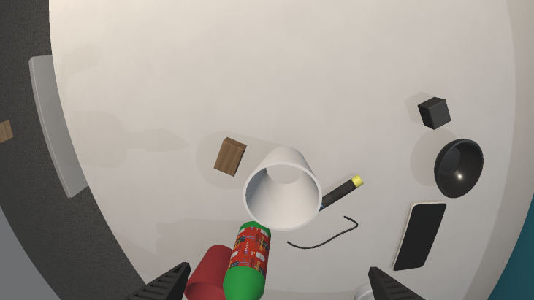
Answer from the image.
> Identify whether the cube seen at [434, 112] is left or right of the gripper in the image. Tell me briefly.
Looks like right.
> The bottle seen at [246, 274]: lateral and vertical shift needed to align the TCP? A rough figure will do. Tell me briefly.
Just 43mm left and 105mm down.
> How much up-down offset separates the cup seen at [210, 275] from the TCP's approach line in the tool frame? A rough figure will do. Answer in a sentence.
Offset is 148mm down.
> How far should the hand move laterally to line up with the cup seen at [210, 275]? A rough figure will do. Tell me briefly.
Approximately 104mm left.
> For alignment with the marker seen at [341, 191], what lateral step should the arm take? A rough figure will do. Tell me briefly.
Just about 82mm right.
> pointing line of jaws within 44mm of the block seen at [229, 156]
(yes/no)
No
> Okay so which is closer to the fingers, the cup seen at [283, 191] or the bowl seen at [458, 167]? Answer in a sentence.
The answer is the cup.
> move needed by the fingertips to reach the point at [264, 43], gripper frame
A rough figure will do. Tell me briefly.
21mm left, 156mm up and 200mm forward, relative to the hand.
